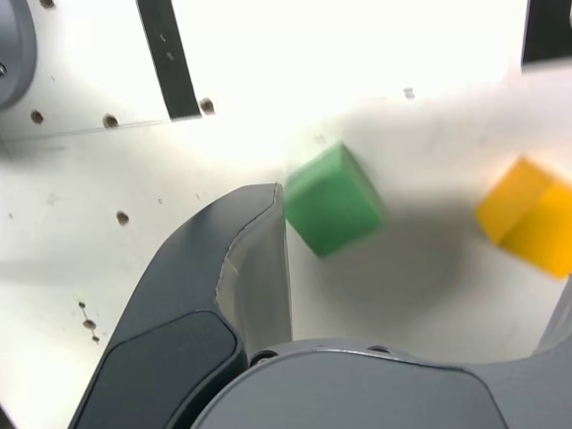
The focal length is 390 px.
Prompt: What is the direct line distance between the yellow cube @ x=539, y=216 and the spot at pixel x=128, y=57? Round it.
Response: 9 inches

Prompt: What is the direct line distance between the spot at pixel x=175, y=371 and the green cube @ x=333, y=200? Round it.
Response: 6 inches

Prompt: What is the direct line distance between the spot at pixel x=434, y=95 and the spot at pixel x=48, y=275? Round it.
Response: 12 inches

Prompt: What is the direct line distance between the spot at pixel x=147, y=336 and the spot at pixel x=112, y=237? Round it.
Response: 9 inches

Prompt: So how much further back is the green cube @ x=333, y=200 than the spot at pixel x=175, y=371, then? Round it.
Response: 5 inches

